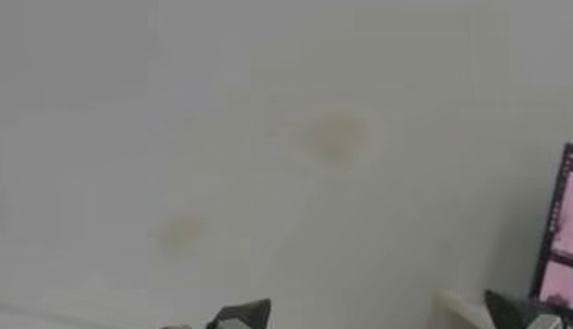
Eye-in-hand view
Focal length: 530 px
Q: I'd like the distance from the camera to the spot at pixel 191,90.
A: Roughly 71 centimeters.
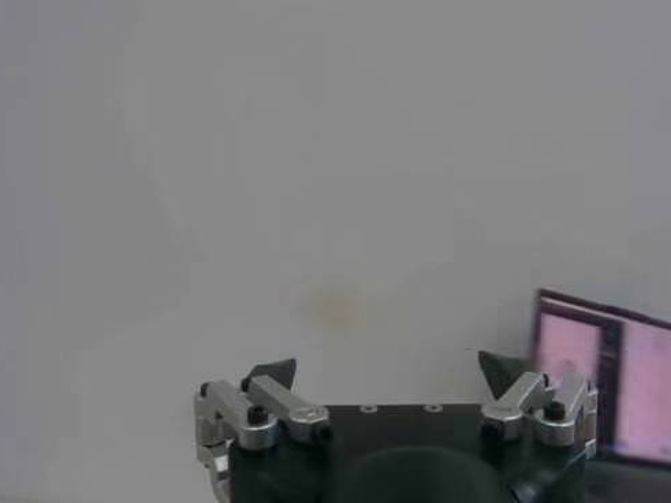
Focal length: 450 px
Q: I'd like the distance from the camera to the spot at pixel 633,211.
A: Roughly 83 centimeters.
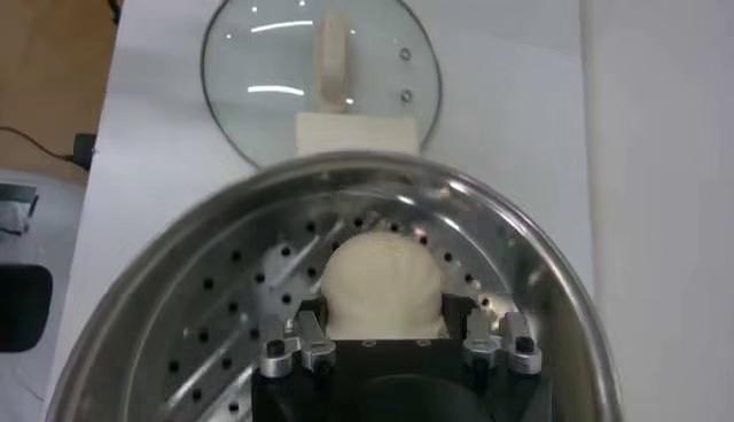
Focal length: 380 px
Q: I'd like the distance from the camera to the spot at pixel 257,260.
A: Roughly 26 centimeters.
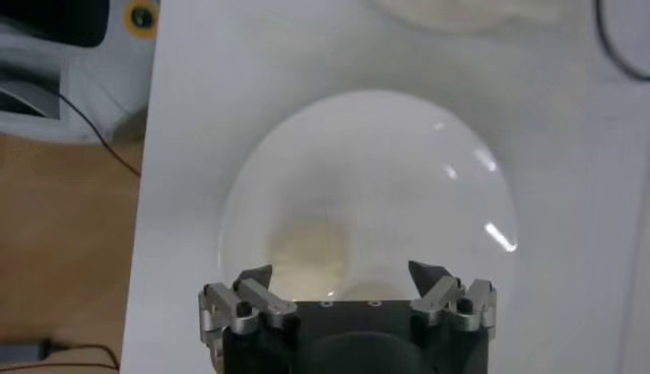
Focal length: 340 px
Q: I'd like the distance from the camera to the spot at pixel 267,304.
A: Roughly 16 centimeters.
